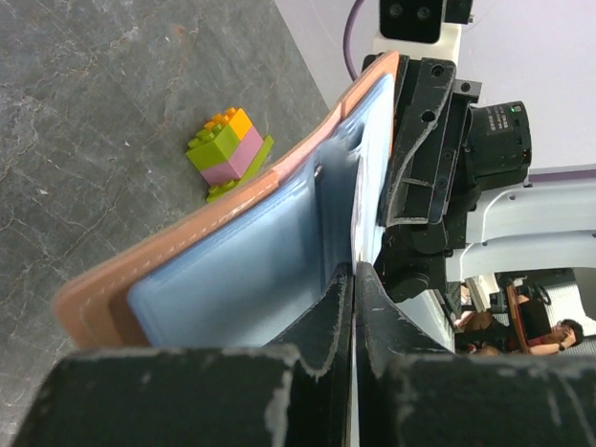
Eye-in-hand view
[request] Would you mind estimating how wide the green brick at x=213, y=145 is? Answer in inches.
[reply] About 1.1 inches.
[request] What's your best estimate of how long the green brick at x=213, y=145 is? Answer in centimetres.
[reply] It comes to about 4.3 centimetres.
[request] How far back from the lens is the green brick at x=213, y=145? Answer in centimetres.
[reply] 33.2 centimetres.
